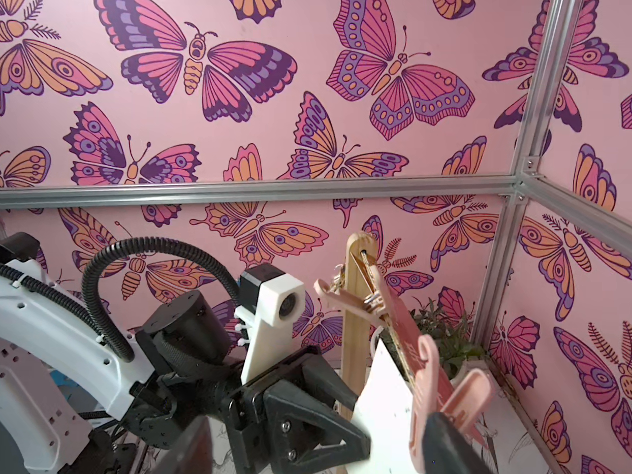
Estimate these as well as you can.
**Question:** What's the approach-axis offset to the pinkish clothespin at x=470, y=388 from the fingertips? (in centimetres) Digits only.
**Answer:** 5.2

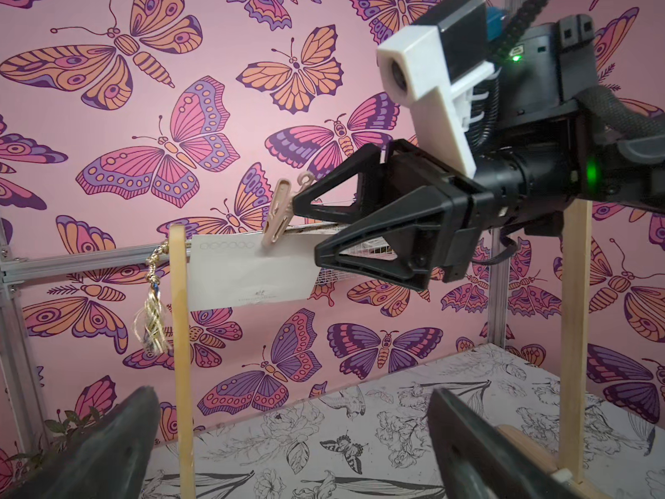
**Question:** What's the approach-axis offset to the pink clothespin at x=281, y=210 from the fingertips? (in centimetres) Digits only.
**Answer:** 15.0

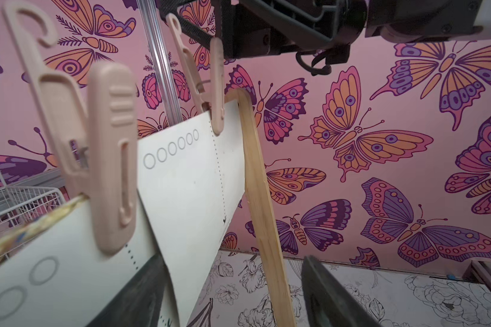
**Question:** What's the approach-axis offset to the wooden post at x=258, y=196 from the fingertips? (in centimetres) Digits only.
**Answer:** 12.2

